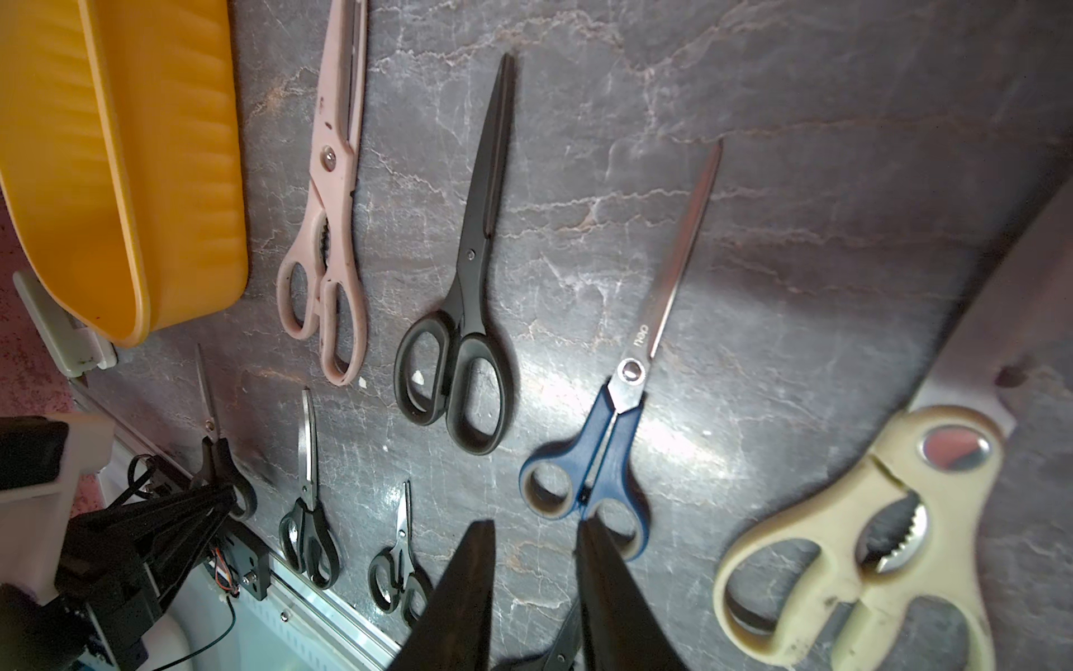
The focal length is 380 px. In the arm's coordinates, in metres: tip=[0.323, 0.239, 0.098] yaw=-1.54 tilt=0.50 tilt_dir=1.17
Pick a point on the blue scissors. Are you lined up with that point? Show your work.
Blue scissors: pixel (620, 399)
Going straight down, the gripper lands at: (613, 410)
Offset right in the image ≈ 0.002 m
Offset up in the image ≈ 0.004 m
Image right, in the arm's axes = (cos(yaw), sin(yaw)) = (cos(-1.54), sin(-1.54)) = (0.031, -1.000)
Image up, in the arm's axes = (-sin(yaw), cos(yaw)) = (1.000, 0.031)
Move = offset right × image right + offset up × image up = 0.002 × (0.031, -1.000) + 0.004 × (1.000, 0.031) = (0.004, -0.002) m
New position = tip + move = (0.323, 0.239) + (0.004, -0.002) = (0.327, 0.237) m
Length of the move = √(0.004² + (-0.002)²) = 0.004 m
Lined up (within 0.02 m)? 0.004 < 0.02, so yes
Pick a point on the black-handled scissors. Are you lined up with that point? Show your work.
Black-handled scissors: pixel (452, 325)
Going straight down, the gripper lands at: (613, 410)
Offset right in the image ≈ -0.083 m
Offset up in the image ≈ 0.027 m
Image right, in the arm's axes = (cos(yaw), sin(yaw)) = (cos(-1.54), sin(-1.54)) = (0.031, -1.000)
Image up, in the arm's axes = (-sin(yaw), cos(yaw)) = (1.000, 0.031)
Move = offset right × image right + offset up × image up = -0.083 × (0.031, -1.000) + 0.027 × (1.000, 0.031) = (0.024, 0.084) m
New position = tip + move = (0.323, 0.239) + (0.024, 0.084) = (0.347, 0.323) m
Length of the move = √(0.024² + 0.084²) = 0.087 m
Lined up (within 0.02 m)? 0.087 ≥ 0.02, so no
